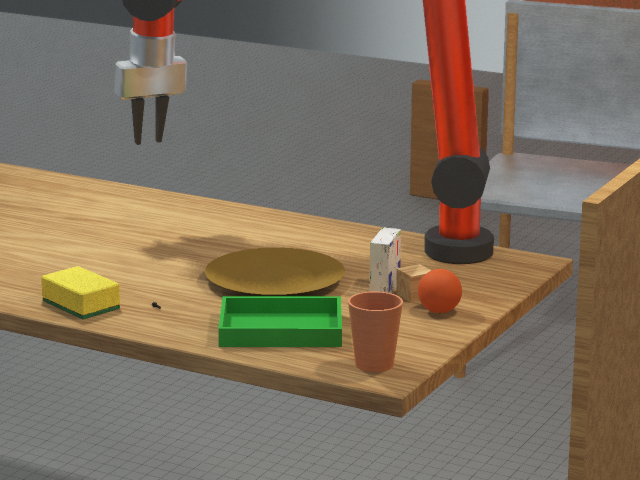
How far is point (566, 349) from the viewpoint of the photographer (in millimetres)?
4537

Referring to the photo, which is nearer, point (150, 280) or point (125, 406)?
point (150, 280)

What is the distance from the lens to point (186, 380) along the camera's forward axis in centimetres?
434.1

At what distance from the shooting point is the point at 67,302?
269.8 cm

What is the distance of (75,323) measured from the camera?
2.663m

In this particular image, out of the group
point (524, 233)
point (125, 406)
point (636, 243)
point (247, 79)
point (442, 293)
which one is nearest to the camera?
point (636, 243)

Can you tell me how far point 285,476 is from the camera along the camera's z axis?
12.632 ft

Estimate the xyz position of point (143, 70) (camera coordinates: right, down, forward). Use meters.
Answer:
(-0.286, -0.275, 2.922)

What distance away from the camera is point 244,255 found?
114.60 inches

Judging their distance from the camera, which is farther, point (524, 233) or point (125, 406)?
point (524, 233)

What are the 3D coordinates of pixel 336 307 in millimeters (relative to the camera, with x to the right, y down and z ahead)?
(25, 101, 2694)

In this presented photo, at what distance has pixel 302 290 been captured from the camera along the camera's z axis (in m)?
2.763

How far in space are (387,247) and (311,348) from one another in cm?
24.5

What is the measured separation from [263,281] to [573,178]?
169.8cm

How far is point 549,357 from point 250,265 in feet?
5.756

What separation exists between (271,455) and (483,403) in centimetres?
56.6

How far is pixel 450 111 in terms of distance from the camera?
286.1cm
